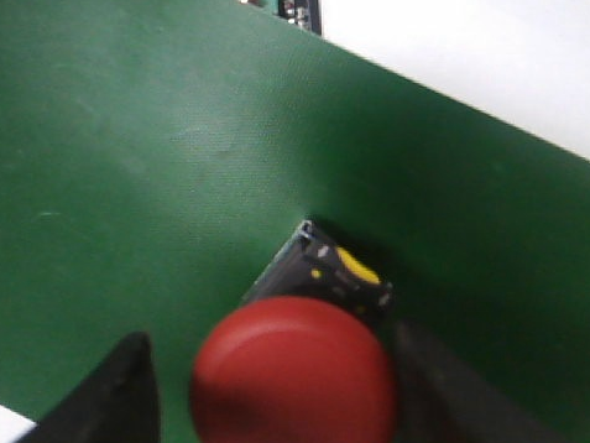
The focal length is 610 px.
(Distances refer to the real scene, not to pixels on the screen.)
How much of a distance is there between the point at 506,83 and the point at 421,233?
0.306ft

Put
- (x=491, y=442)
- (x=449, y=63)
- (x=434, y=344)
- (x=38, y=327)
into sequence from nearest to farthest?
(x=491, y=442) → (x=434, y=344) → (x=38, y=327) → (x=449, y=63)

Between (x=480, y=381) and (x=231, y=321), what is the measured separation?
46 mm

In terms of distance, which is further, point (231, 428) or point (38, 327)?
point (38, 327)

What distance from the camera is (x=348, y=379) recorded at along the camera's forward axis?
0.11 m

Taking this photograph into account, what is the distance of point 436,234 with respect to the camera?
177 millimetres

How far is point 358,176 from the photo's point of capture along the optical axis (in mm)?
175

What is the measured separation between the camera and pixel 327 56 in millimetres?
170

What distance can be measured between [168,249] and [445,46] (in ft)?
0.44

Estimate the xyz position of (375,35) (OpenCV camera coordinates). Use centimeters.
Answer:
(3.1, -7.2, 23.7)

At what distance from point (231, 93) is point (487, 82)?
113mm

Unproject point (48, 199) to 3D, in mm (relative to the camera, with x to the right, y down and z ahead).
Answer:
(-76, -7, 184)

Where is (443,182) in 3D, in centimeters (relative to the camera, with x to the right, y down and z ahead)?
(4.2, -1.1, 17.4)

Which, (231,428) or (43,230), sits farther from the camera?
(43,230)

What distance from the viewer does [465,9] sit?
233 millimetres

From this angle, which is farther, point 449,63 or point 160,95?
point 449,63

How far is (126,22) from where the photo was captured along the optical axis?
17.3 cm

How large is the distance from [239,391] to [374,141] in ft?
0.29

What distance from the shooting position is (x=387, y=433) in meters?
0.11

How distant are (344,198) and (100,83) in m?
0.08

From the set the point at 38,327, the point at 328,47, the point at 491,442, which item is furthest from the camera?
the point at 38,327

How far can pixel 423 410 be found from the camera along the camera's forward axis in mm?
96

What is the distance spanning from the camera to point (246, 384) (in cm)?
11.1
